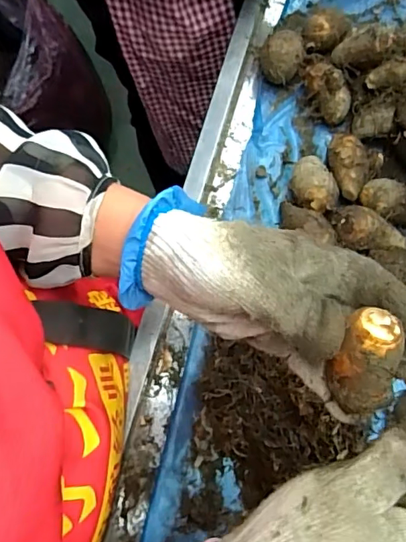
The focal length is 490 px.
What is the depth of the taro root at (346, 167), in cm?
48.1
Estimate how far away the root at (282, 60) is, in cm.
51.7
